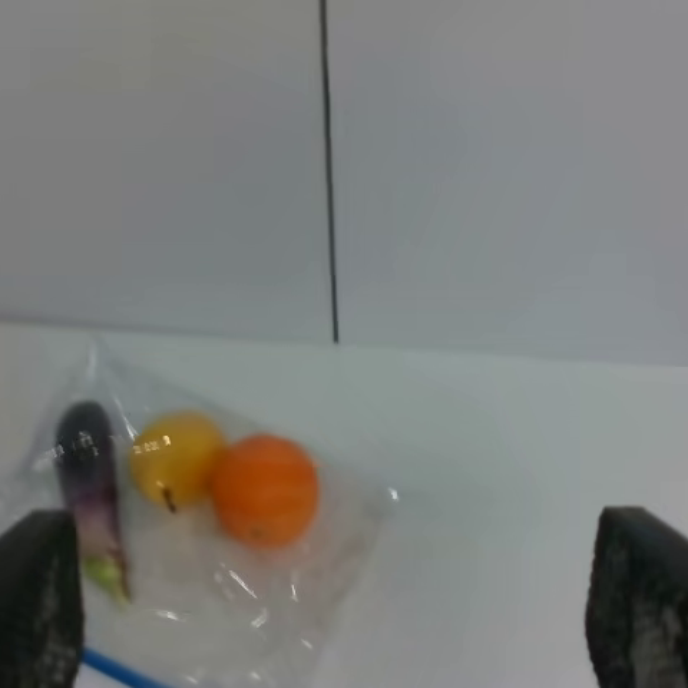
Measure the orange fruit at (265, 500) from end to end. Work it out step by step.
Real size ~ 7.8 cm
Endpoints: (265, 435), (265, 548)
Size in the image = 548 - 435 = 113 px
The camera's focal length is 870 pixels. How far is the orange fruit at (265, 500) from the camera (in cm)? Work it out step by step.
Distance = focal length * real size / size in the image = 870 * 7.8 / 113 = 60.1 cm
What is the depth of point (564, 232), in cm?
68.0
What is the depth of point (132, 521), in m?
0.65
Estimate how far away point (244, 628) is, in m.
0.58
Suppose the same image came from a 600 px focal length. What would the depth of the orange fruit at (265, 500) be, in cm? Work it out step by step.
Distance = focal length * real size / size in the image = 600 * 7.8 / 113 = 41.4 cm
